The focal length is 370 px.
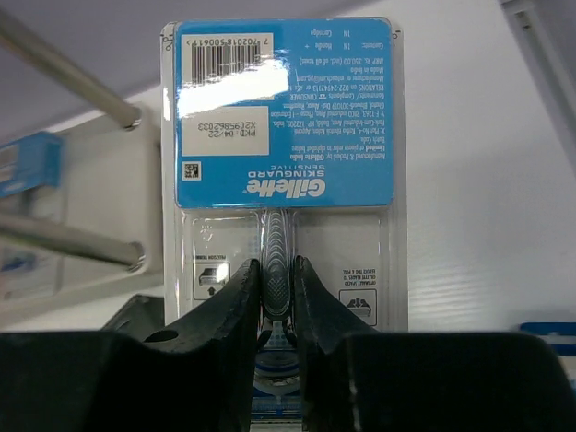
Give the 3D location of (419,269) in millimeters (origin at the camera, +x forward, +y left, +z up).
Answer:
(322, -117, -48)

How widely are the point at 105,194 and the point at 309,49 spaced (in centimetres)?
32.7

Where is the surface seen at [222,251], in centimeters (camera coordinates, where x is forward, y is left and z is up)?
(15.4, 2.8, -1.5)

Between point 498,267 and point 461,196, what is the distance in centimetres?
6.9

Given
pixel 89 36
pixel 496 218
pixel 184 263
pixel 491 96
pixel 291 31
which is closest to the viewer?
pixel 291 31

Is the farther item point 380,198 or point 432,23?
point 432,23

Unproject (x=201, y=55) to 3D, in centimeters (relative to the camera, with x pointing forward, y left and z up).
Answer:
(13.4, 3.2, 5.9)

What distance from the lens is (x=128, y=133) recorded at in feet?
1.315

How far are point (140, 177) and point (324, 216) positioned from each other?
0.287 meters

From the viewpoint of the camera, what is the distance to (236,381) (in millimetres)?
74

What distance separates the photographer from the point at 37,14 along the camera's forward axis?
0.396 metres

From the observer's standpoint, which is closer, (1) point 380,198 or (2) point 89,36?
(1) point 380,198

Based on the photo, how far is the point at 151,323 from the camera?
337 mm

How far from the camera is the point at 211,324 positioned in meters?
0.081

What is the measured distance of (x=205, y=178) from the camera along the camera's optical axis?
0.446ft

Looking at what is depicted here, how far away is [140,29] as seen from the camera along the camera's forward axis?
42.7cm

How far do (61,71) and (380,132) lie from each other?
0.295 m

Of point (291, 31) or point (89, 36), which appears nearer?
point (291, 31)

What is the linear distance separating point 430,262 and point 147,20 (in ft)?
1.321

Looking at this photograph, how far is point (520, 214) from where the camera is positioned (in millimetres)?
307

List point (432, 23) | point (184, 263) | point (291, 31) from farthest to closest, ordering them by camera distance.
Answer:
point (432, 23), point (184, 263), point (291, 31)

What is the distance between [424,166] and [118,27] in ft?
1.235

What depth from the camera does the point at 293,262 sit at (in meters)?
0.138
